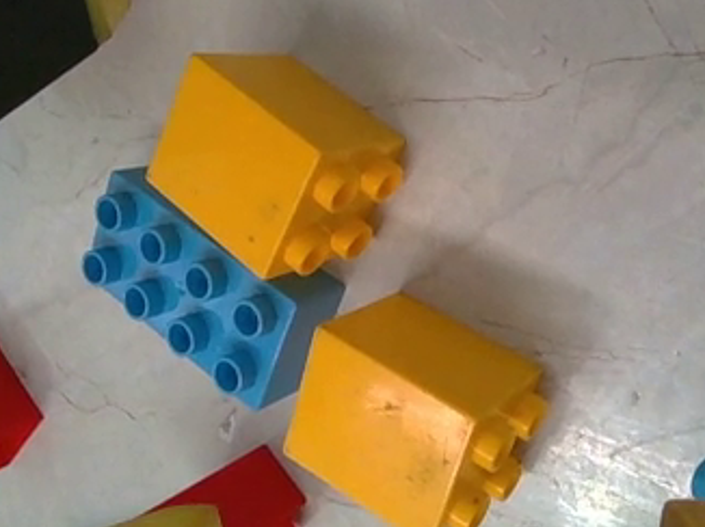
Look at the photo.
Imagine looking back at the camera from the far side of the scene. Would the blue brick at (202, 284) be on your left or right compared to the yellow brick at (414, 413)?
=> right
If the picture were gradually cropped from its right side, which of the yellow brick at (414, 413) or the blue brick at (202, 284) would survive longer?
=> the blue brick
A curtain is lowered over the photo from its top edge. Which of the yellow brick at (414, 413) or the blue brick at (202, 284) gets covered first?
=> the blue brick
